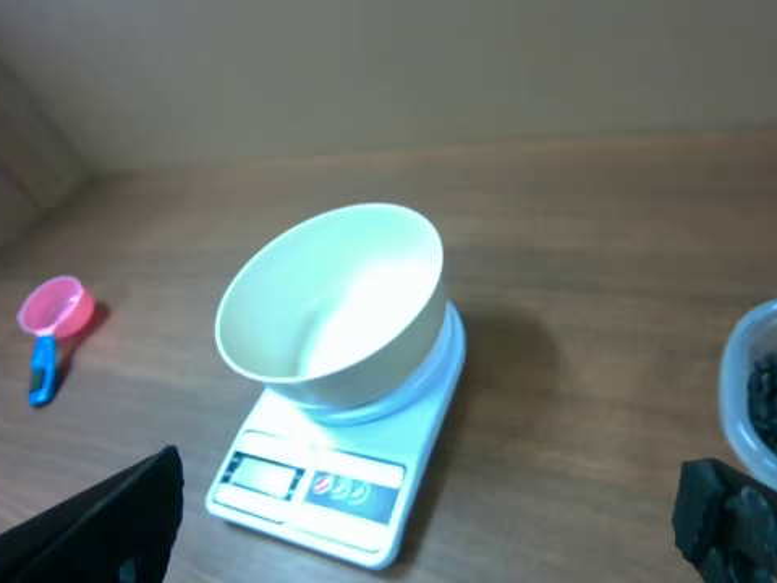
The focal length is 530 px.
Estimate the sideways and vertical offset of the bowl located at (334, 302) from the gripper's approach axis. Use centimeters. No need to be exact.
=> Left 9 cm, down 12 cm
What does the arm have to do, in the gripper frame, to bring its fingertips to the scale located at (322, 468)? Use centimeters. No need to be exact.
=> Left 8 cm, down 19 cm, forward 20 cm
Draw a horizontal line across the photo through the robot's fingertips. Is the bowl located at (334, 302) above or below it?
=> Above
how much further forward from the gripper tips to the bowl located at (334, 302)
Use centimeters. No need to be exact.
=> 32 cm
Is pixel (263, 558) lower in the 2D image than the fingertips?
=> Yes
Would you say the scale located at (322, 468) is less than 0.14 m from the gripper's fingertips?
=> No
